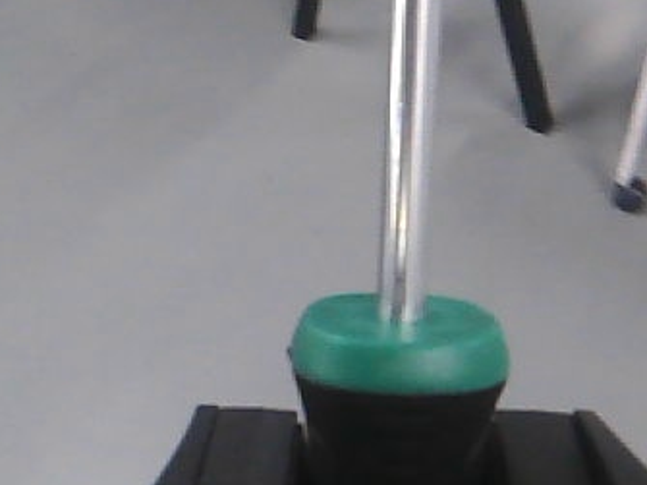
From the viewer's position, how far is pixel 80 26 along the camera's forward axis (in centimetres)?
205.4

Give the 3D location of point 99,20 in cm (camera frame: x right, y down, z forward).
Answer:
(-47.1, -47.1, 206.6)

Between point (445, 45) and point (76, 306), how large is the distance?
34.68 inches

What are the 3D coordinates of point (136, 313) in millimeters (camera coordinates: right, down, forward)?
(-293, 112, 1538)

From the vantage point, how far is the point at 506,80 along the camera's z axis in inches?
71.99

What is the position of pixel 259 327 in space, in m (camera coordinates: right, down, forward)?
(-0.098, 0.132, 1.499)

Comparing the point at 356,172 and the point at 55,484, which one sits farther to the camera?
the point at 356,172

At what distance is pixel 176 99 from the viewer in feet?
6.164

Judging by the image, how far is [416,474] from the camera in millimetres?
101

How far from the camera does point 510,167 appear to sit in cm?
167.2

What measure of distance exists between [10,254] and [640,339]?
1028mm

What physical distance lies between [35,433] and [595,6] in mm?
1358

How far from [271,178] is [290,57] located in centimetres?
35.0

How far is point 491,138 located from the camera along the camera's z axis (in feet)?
5.666

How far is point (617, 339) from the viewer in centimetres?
141.6

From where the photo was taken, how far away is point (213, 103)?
73.32 inches

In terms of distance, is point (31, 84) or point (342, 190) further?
point (31, 84)

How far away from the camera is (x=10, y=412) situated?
143.9 centimetres

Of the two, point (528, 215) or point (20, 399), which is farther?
point (528, 215)

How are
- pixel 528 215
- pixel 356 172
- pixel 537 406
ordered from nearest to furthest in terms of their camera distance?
pixel 537 406 → pixel 528 215 → pixel 356 172

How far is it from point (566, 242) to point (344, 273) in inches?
14.53

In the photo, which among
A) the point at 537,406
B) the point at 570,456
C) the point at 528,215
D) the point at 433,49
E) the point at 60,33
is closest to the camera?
the point at 570,456

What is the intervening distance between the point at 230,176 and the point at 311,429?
1638 mm
